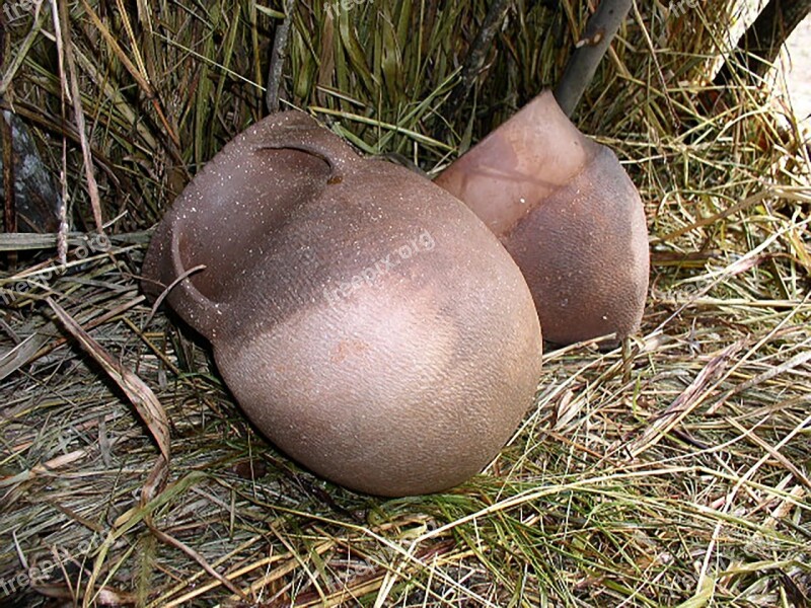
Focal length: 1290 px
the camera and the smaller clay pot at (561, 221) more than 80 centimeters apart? Yes
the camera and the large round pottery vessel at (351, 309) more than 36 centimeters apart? Yes
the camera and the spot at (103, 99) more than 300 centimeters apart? No
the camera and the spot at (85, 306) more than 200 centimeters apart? No
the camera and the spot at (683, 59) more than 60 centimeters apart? Yes
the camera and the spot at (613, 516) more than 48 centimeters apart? Yes
